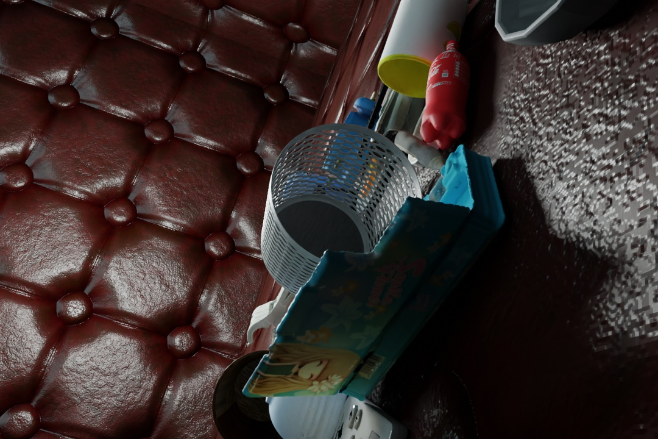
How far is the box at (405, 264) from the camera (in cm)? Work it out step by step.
Edges: (462, 145), (263, 397)
Actual size ≈ 25.1 cm
Size in pixels = √((462 − 263)² + (397 − 145)²) = 321 px
Focal length ≈ 560 px
Depth = focal length × actual size / size in pixels = 560 × 25.1 / 321 = 43.8 cm
